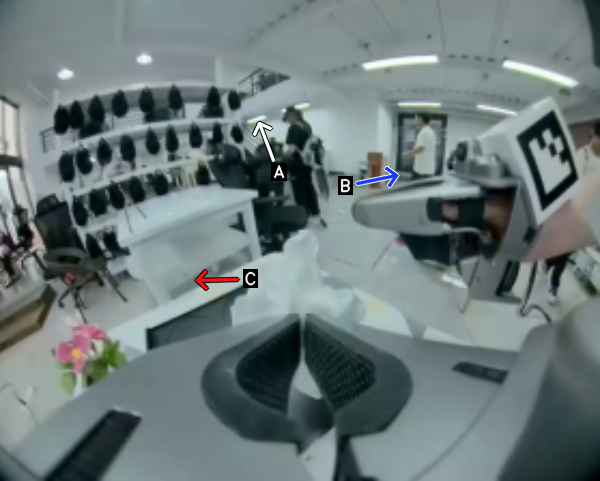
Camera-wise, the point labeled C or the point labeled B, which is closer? point labeled C
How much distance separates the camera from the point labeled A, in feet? 16.8
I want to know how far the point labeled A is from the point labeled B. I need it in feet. 16.6
